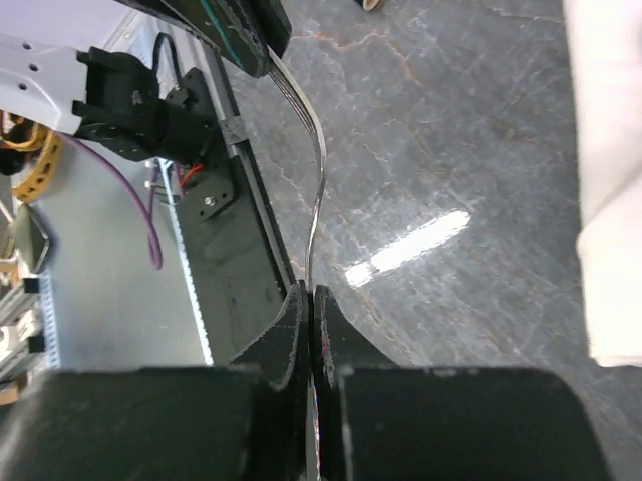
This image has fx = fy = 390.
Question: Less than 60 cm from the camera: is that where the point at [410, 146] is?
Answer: yes

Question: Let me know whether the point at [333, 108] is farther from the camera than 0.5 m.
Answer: no

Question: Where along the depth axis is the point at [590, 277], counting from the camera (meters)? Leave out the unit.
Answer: 0.229

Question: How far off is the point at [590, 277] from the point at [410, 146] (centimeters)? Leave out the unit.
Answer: 16.4

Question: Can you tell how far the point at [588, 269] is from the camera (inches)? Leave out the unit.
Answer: 9.1

